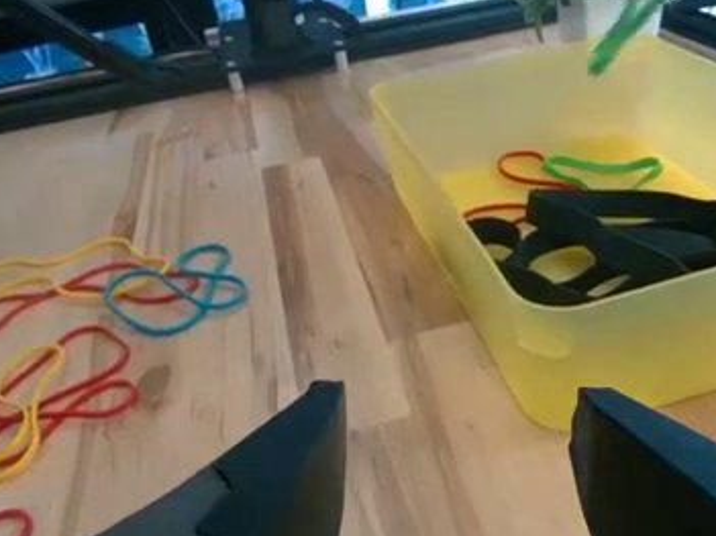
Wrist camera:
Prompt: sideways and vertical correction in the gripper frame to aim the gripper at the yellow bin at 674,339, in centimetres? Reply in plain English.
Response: The sideways and vertical offset from the gripper's axis to the yellow bin at 674,339 is 8.2 centimetres right and 3.9 centimetres down.

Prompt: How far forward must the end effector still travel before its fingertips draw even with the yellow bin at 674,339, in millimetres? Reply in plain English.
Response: The axial distance from the jaws to the yellow bin at 674,339 is 110 millimetres.

